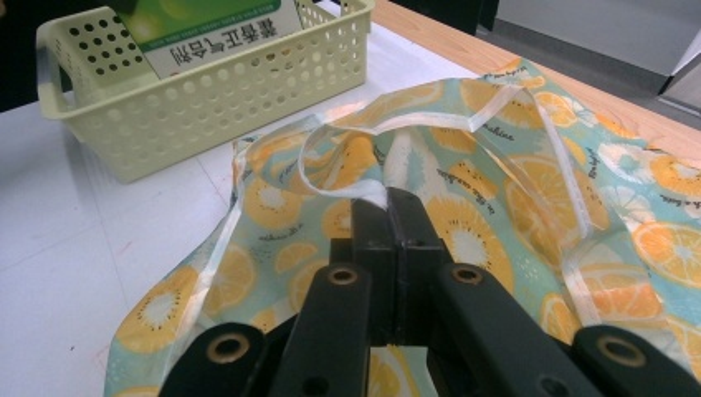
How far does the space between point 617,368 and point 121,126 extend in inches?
13.02

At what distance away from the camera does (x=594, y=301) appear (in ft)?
0.672

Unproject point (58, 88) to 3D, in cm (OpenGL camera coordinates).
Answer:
(-24.3, 9.1, -29.8)

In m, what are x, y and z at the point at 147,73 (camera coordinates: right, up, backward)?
(-0.253, 0.156, -0.448)

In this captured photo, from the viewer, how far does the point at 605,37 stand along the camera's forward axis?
4.570 feet

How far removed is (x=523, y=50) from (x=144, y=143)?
69.20 inches

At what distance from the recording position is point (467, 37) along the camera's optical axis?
494mm

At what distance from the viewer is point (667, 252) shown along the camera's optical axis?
24.1 cm

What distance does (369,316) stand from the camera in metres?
0.064

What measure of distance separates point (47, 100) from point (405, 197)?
303mm

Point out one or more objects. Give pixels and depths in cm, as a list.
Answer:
- bag (496, 191): 18.4 cm

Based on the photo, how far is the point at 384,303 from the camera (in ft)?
0.270

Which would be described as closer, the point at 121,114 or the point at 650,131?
the point at 121,114

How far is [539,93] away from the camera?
355 mm

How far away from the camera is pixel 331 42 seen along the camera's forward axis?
34.2cm

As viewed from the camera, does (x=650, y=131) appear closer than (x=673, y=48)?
Yes

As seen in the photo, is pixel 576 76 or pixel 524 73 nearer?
pixel 524 73

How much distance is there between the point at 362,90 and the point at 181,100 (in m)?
0.186
